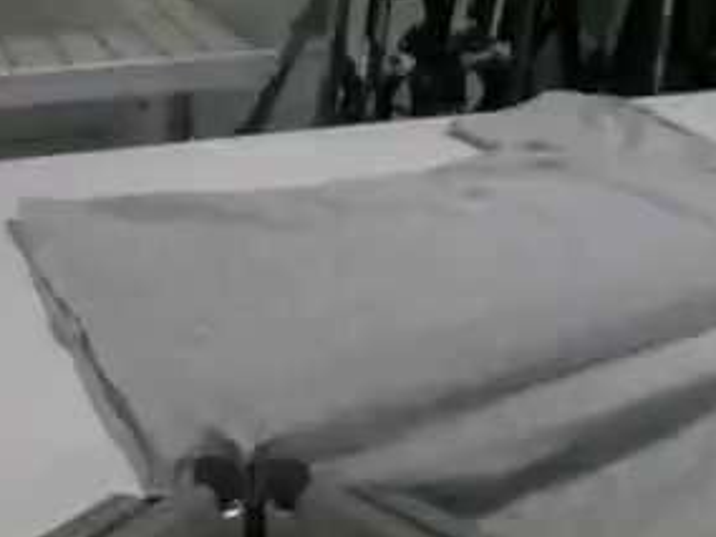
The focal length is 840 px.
How far is the surface at (71,8) located from the hem fabric @ (523,298)? A rough figure will do.
roughly 860 mm
The surface at (692,452) is how far from the camera? A rough figure will do.
roughly 365 mm
Which object has the greater depth, the hem fabric @ (523,298) or the surface at (371,64)?
the surface at (371,64)
Which one's further back, the surface at (71,8) or the surface at (167,397)?
the surface at (71,8)
Give me the range from the camera to the surface at (190,215). A rough figure will do.
roughly 480 mm
